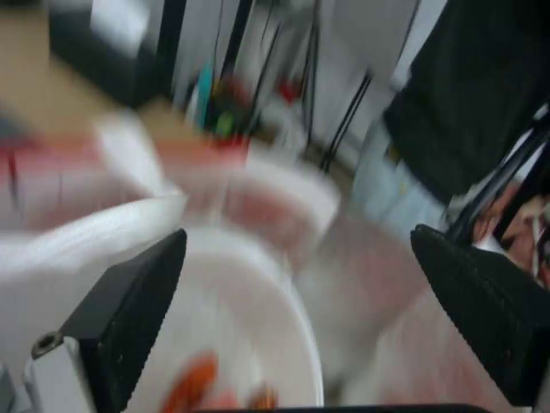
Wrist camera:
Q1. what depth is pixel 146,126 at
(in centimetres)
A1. 60.2

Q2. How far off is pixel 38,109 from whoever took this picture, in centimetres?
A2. 49.6

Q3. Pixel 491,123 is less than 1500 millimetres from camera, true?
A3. yes

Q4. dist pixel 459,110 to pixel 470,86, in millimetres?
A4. 48

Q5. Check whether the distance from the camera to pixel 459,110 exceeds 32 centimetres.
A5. yes

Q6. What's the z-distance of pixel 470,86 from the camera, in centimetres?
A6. 70.2

